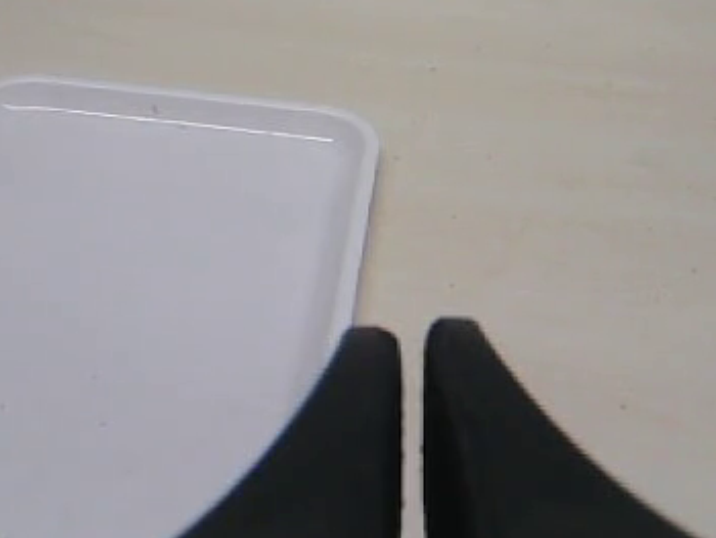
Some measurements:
[request] Tell me the depth offset from the surface at <712, 391> to the surface at <559, 91>. No need to be exact.
[reply] Depth-wise, the surface at <559, 91> exceeds the surface at <712, 391> by 15 centimeters.
[request] Tell me the depth offset from the surface at <203, 269> to the surface at <412, 164>. No need to be exact.
[reply] Depth-wise, the surface at <412, 164> exceeds the surface at <203, 269> by 6 centimeters.
[request] Tell me the depth offset from the surface at <5, 393> to the surface at <682, 123>. No need to be exact.
[reply] Depth-wise, the surface at <682, 123> exceeds the surface at <5, 393> by 16 centimeters.
